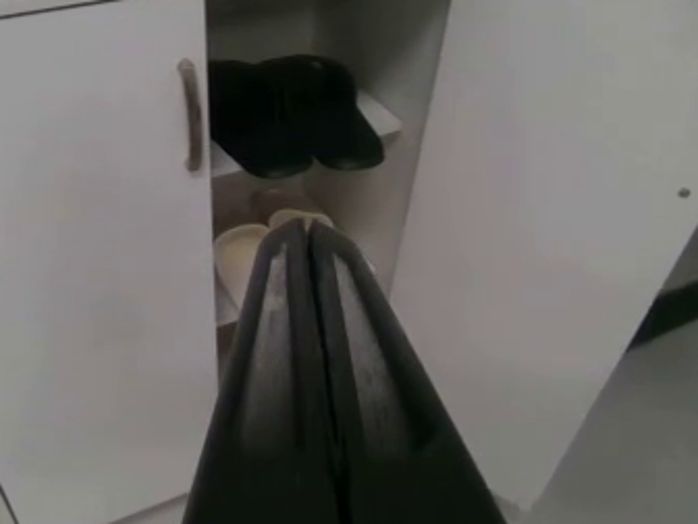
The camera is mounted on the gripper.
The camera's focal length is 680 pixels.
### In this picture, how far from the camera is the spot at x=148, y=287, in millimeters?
About 569 millimeters

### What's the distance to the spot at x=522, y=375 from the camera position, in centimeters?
About 80.0 centimeters

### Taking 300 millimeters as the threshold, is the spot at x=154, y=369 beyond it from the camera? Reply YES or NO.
YES

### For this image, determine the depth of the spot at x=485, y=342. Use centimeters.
About 79.4 centimeters

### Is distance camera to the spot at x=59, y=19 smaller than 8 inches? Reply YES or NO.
NO

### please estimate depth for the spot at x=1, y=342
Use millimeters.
About 514 millimeters

